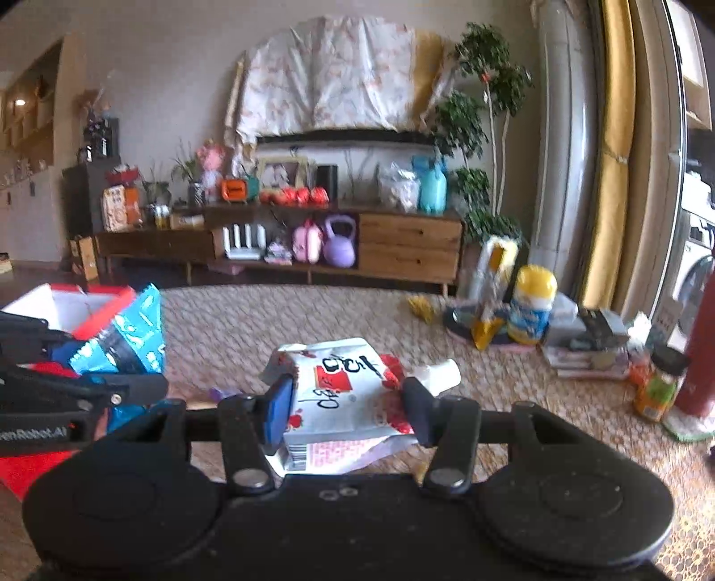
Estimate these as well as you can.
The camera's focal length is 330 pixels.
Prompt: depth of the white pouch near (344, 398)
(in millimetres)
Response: Around 131 millimetres.

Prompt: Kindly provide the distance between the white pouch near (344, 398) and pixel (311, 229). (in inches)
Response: Approximately 63.9 inches.

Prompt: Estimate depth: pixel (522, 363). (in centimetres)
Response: Close to 40.8 centimetres.

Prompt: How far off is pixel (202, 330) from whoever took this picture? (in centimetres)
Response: Close to 47.0 centimetres.

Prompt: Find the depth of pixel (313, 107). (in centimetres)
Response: It's about 156.5 centimetres away.

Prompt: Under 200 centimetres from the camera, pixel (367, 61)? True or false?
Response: True

